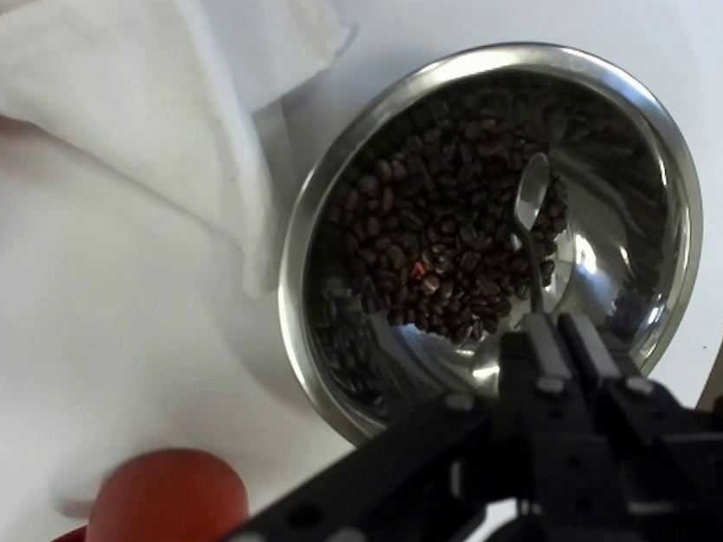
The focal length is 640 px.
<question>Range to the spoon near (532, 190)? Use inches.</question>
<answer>11.9</answer>
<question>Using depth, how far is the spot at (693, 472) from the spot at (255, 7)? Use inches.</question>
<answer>8.9</answer>
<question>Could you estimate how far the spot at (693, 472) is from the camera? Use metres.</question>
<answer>0.091</answer>
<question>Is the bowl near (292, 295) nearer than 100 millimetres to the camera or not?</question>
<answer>no</answer>
